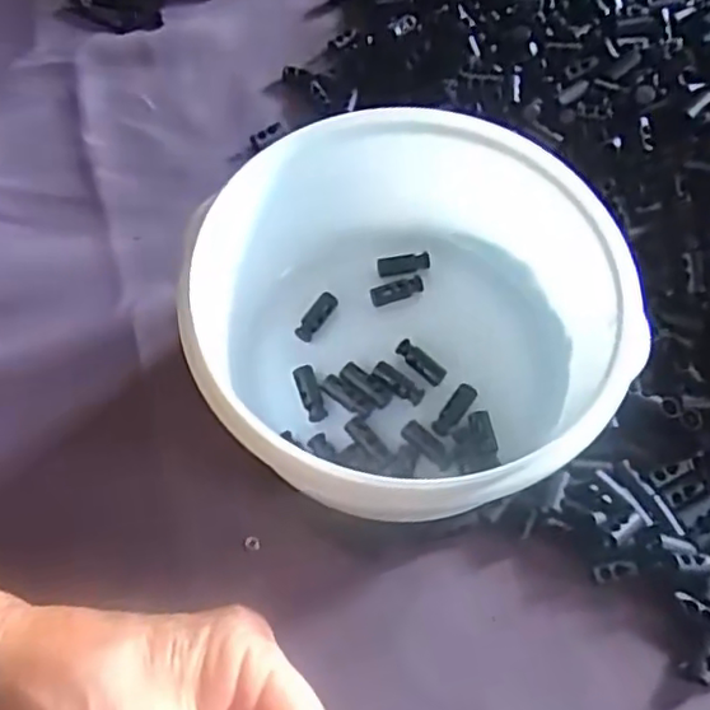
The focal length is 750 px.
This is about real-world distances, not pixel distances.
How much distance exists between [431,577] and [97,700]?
13.6 cm

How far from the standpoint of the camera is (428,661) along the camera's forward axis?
0.281m

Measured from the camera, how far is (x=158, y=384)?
1.063 ft

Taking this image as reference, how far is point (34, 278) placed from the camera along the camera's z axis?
348 mm

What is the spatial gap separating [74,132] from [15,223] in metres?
0.062

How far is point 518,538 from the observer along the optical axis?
299 millimetres

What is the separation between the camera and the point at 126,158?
1.280 ft

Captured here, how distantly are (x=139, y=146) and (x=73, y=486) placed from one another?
0.600 feet

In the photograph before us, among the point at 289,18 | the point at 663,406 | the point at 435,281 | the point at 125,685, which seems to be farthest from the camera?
the point at 289,18

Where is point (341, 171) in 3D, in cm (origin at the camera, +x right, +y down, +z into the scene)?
(-0.6, -8.0, 32.3)

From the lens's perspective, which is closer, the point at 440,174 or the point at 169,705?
the point at 169,705

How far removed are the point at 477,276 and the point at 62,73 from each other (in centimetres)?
25.3

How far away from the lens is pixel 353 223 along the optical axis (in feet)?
1.136

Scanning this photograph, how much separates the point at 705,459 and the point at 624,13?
0.221 metres

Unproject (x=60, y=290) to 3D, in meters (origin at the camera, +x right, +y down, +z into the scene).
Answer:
(-0.136, -0.030, 0.345)

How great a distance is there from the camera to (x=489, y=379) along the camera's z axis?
1.072 ft

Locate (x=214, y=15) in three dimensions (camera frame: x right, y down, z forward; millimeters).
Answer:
(-82, -199, 437)

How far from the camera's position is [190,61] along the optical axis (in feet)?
1.370

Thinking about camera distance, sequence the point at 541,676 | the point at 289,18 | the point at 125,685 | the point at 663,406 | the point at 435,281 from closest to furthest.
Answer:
the point at 125,685 < the point at 541,676 < the point at 663,406 < the point at 435,281 < the point at 289,18

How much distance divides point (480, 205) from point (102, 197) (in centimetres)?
18.8

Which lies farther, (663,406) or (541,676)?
(663,406)

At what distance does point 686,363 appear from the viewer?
1.046 feet

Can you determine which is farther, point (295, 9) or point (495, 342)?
point (295, 9)
